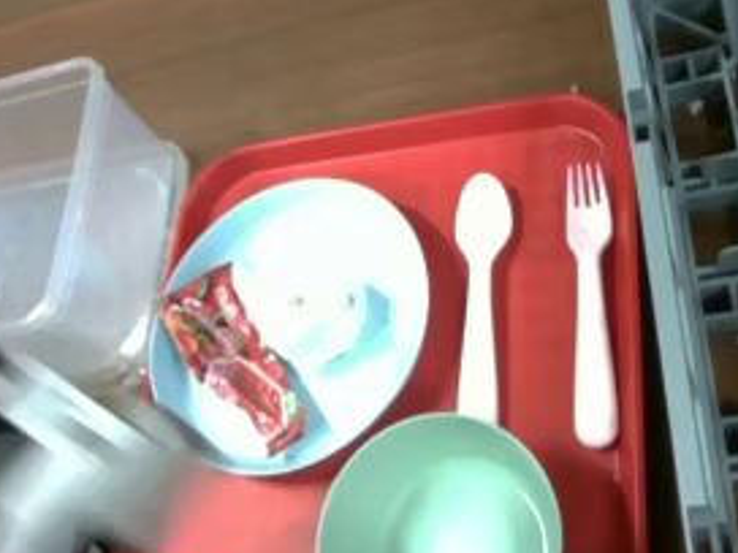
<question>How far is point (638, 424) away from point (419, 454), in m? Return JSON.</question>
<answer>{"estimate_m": 0.109}</answer>
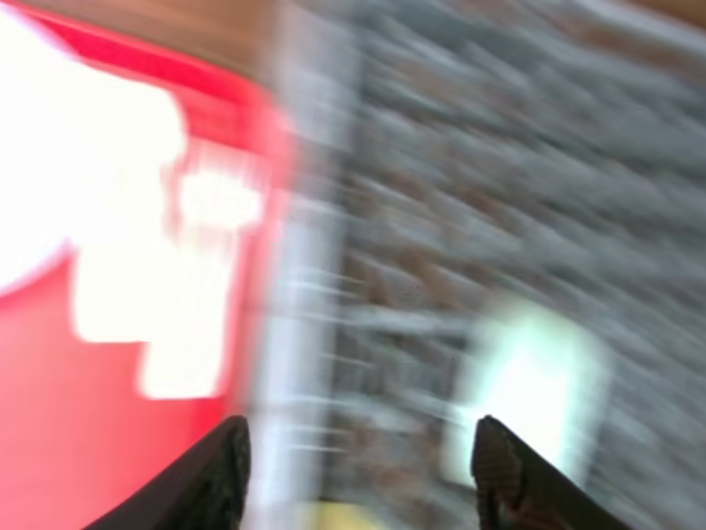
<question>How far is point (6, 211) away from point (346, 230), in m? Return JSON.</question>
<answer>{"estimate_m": 0.203}</answer>
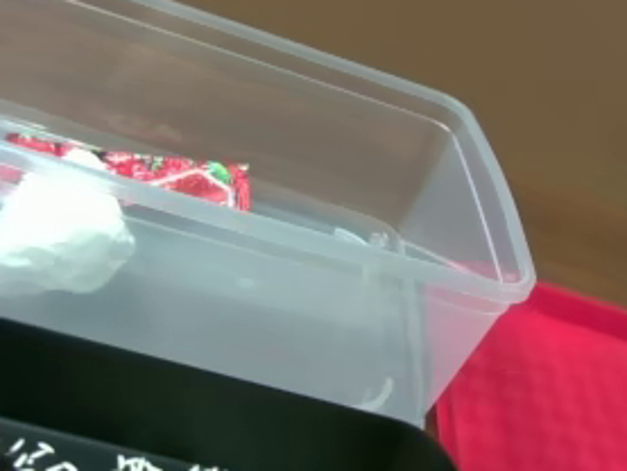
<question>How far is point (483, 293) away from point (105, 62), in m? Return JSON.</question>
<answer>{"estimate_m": 0.252}</answer>
